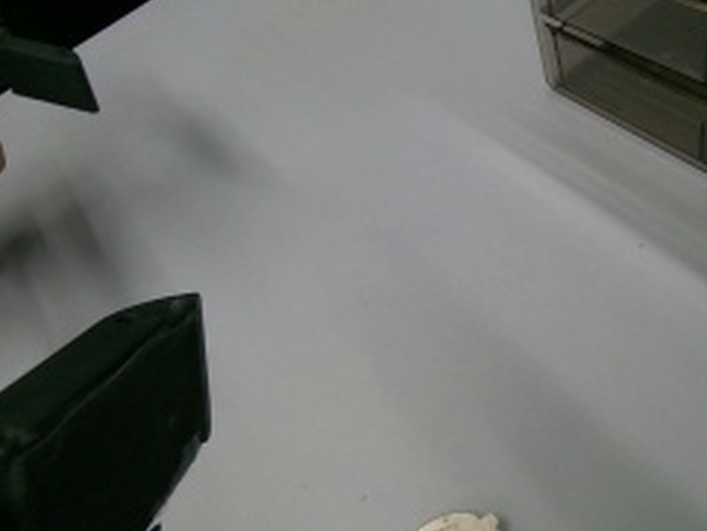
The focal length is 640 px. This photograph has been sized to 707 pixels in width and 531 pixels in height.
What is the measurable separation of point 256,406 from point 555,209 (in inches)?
5.25

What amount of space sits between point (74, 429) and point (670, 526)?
156 mm

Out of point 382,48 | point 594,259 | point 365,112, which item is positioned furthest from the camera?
point 382,48

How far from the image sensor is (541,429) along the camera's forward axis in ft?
0.624

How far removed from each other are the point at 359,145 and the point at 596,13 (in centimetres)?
12.3

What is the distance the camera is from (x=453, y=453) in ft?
0.650

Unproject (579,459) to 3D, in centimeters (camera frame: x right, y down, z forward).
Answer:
(6.7, 5.7, 18.0)

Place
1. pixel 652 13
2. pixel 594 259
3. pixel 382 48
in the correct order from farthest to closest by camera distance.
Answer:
pixel 382 48 > pixel 594 259 > pixel 652 13

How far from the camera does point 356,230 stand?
0.270m

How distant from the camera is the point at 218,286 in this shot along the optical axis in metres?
0.285

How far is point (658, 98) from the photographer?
0.214 m

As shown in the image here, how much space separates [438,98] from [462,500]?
7.27 inches

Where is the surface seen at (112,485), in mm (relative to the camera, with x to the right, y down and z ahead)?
(-25, 23, 71)

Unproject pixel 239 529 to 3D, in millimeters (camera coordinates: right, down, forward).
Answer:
(-37, 87, 215)

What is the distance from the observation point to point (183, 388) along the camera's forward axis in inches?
3.30

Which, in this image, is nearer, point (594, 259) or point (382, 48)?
point (594, 259)

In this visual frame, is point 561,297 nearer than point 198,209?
Yes

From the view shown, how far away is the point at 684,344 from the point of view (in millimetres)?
185

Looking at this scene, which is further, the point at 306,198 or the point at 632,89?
the point at 306,198

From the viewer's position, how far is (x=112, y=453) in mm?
71

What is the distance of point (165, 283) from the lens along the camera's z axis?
0.299 meters

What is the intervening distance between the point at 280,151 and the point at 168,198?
62 mm

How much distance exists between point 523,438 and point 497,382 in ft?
0.069
